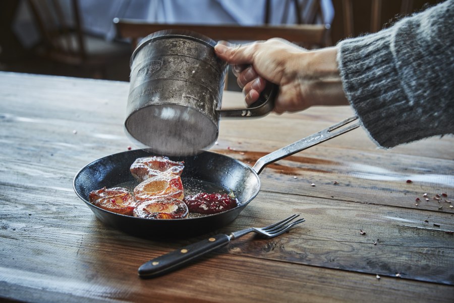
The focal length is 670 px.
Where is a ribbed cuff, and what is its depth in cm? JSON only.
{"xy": [373, 86], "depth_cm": 70.1}
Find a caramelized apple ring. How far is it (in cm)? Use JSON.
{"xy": [161, 209], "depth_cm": 72.0}
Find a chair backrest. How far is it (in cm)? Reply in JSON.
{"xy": [230, 32], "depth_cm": 134.2}
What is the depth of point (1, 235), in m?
0.705
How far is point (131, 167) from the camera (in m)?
0.825
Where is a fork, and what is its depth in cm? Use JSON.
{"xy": [209, 246], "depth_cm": 66.8}
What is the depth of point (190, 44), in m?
0.748
